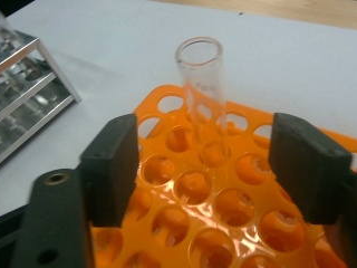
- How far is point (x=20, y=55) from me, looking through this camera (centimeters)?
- 19.9 cm.
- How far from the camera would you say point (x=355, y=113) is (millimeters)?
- That's 183 mm.
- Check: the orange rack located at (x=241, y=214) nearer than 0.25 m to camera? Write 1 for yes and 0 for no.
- 1
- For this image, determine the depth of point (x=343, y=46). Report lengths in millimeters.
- I'd say 230 mm.
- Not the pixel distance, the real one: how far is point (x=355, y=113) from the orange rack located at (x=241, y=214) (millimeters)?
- Roughly 142 mm in a straight line.
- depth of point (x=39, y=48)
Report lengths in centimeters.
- Roughly 20.9 cm from the viewpoint.
